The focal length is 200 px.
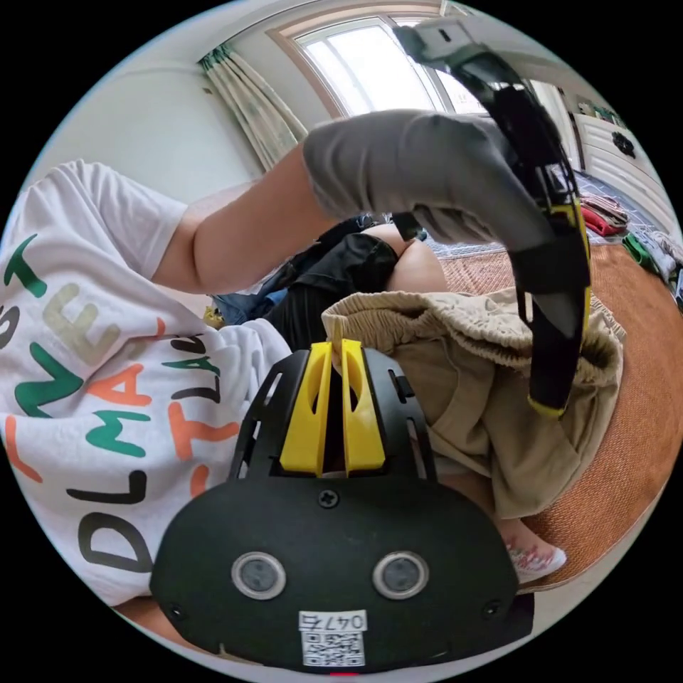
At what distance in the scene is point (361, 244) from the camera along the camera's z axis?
0.906 ft

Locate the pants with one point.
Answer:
(484, 413)

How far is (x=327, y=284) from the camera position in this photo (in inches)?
10.38

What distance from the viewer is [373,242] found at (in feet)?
0.896
